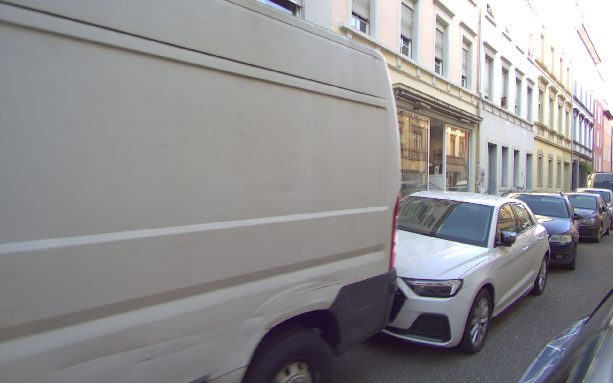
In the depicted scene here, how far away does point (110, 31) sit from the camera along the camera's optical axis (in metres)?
1.09

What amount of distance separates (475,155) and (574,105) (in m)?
20.3

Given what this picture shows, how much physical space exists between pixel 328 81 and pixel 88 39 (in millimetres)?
995

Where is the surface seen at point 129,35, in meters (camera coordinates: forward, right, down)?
(1.14, -0.62, -0.53)

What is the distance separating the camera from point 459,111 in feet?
36.7

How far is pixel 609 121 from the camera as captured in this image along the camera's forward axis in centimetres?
3954

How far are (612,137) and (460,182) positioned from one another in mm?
44569

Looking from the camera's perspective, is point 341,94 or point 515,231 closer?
point 341,94

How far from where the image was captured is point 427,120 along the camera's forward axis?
1058cm

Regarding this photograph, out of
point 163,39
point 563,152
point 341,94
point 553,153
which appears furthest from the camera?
point 563,152

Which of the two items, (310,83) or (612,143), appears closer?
(310,83)

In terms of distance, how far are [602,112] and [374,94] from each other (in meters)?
48.5

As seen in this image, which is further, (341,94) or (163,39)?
(341,94)

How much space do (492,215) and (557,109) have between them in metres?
25.0

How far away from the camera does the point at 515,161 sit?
1609cm

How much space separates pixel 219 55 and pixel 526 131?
67.7ft

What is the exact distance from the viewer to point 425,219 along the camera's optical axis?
3.97 metres

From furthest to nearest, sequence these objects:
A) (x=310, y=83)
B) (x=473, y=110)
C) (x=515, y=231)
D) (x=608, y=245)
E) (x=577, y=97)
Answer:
(x=577, y=97) → (x=473, y=110) → (x=608, y=245) → (x=515, y=231) → (x=310, y=83)

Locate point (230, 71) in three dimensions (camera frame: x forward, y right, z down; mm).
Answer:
(1249, -285, -442)

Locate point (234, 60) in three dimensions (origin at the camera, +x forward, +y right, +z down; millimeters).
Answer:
(1291, -277, -499)

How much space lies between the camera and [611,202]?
1128 centimetres

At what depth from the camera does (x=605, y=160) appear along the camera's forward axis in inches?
1523

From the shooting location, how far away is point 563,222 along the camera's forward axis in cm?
615
